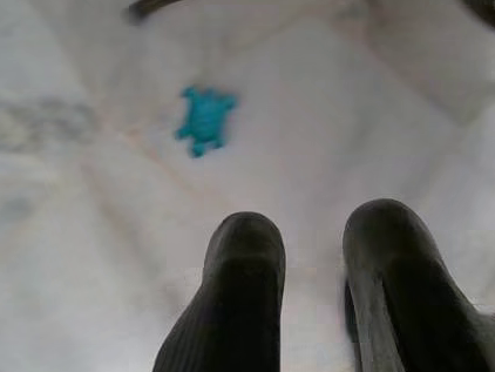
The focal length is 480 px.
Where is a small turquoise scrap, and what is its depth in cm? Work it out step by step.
Location: (204, 120)
Edge pixels: (193, 157), (212, 88)
Apparent size = sqrt((212 - 193)**2 + (157 - 88)**2) = 72 px
Physical size ~ 9.5 cm
Distance from the camera = focal length * physical size / apparent size = 480 * 9.5 / 72 = 63.3 cm
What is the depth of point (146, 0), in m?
0.64
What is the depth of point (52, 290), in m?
0.65
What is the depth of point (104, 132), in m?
0.65
